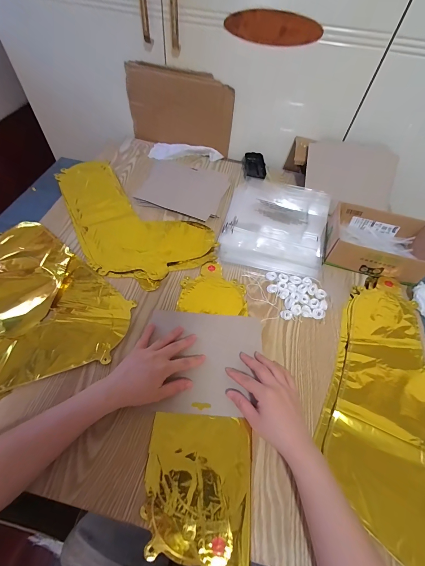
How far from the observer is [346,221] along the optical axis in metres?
0.573

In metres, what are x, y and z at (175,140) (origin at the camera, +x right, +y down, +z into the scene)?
(-0.112, -0.426, 0.768)

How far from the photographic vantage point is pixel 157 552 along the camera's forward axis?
278mm

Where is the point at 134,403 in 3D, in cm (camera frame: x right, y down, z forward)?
(-10.5, 16.2, 33.5)

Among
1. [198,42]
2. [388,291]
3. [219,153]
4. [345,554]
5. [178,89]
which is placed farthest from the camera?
[219,153]

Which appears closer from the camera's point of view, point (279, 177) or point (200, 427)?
point (200, 427)

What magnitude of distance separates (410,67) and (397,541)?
42.54 inches

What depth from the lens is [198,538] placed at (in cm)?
28.6

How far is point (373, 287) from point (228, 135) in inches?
21.10

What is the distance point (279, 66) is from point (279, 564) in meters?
0.859

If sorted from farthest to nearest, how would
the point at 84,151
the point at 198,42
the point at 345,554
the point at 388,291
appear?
the point at 84,151, the point at 198,42, the point at 388,291, the point at 345,554

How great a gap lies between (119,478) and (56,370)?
177 mm

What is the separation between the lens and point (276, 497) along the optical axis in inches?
12.48

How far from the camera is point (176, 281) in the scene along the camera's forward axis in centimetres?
49.0

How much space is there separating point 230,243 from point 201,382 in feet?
0.950

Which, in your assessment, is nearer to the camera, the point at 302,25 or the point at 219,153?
the point at 302,25

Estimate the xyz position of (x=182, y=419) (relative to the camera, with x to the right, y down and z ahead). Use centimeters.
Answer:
(-4.2, 19.2, 35.2)

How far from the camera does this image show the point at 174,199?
62.1cm

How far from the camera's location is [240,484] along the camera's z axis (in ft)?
1.040

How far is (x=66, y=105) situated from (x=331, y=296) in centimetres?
115.6

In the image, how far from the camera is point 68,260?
482 mm

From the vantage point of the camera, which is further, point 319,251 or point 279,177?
point 279,177

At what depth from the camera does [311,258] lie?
544 mm
